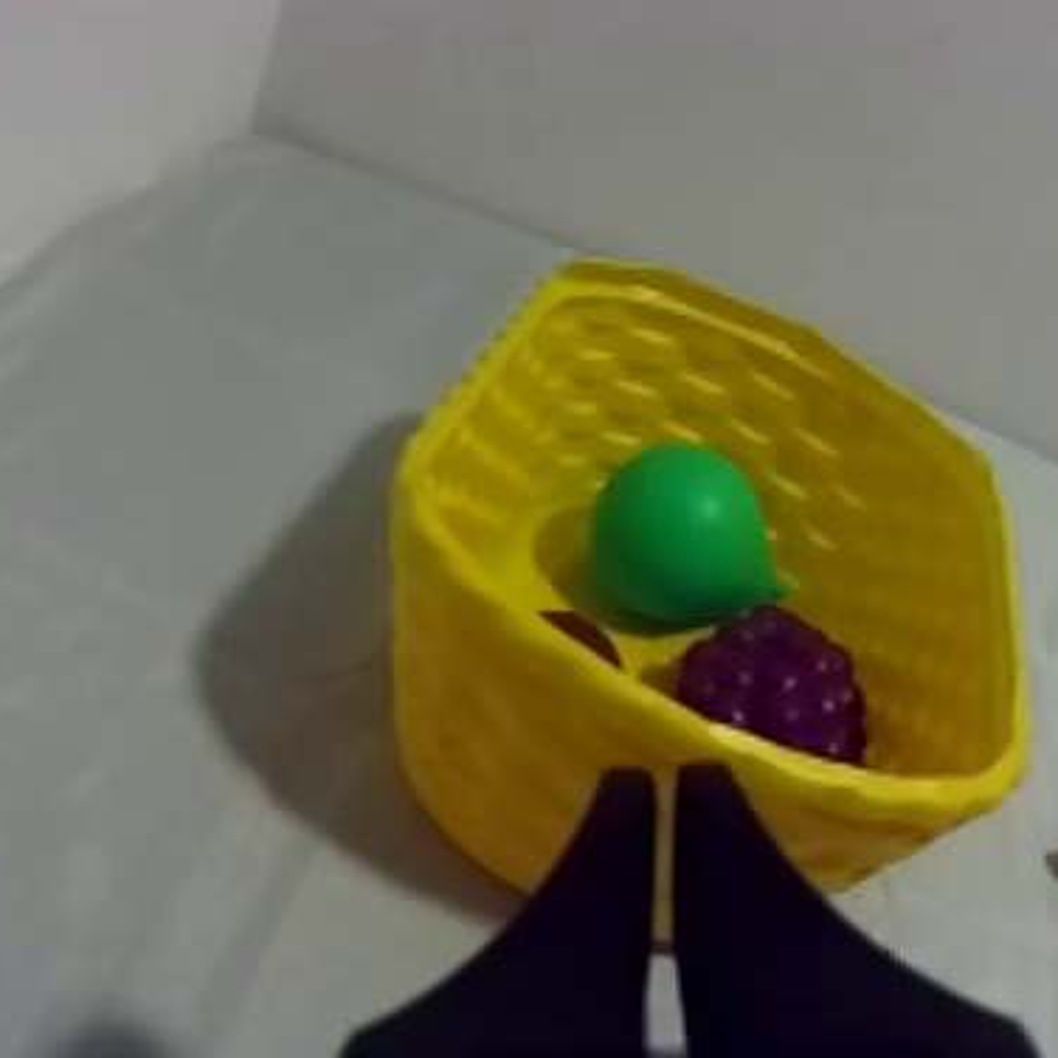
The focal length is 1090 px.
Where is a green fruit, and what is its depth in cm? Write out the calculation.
Location: (682, 536)
Endpoints: (590, 562), (763, 513)
Apparent size = √((763 − 590)² + (562 − 513)²) = 180 px
Physical size ≈ 6.6 cm
Depth = focal length × physical size ÷ apparent size = 1090 × 6.6 ÷ 180 = 40.0 cm
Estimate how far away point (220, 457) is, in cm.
42.4
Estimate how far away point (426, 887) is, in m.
0.298
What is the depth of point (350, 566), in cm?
39.4
